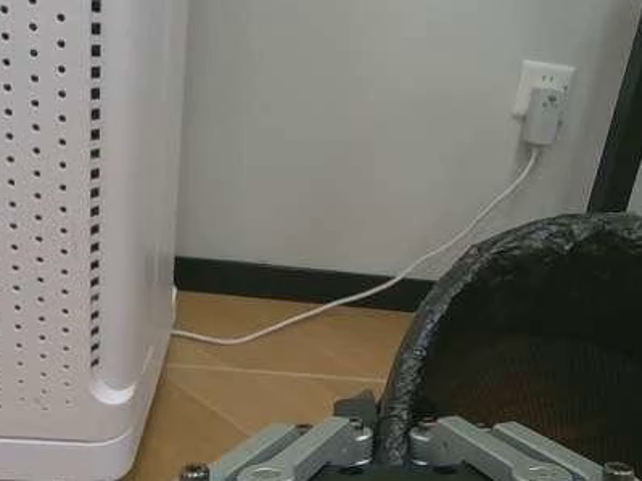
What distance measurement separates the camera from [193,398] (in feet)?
2.520

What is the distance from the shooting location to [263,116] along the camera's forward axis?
966mm

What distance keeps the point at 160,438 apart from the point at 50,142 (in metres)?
0.378

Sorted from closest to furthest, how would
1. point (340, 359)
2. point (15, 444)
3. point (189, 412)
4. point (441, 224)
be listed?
1. point (15, 444)
2. point (189, 412)
3. point (340, 359)
4. point (441, 224)

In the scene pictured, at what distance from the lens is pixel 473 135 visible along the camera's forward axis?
989 millimetres

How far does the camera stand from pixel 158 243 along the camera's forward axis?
0.606m

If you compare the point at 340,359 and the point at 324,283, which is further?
the point at 324,283

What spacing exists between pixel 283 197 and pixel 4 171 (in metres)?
0.590

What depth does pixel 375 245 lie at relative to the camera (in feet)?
3.417

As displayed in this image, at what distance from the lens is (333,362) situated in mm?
887

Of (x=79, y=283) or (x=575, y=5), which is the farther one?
(x=575, y=5)

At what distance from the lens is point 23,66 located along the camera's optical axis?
42.0 centimetres

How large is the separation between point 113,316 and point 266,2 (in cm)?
57.8

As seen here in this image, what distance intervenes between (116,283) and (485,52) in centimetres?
68.4

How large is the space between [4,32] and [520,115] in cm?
76.0

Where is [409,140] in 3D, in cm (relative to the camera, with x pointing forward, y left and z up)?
(98.8, -13.7, 15.5)

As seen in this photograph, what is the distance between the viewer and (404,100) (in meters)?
0.967

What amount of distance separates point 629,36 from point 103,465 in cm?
92.0

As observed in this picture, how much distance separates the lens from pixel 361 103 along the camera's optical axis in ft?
3.169

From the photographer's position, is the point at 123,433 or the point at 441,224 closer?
the point at 123,433

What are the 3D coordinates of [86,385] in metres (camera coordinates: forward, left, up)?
(0.501, 0.184, -0.114)

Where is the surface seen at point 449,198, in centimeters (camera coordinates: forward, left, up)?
(102.1, -20.8, 6.8)

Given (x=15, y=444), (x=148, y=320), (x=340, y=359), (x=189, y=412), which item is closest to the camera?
(x=15, y=444)
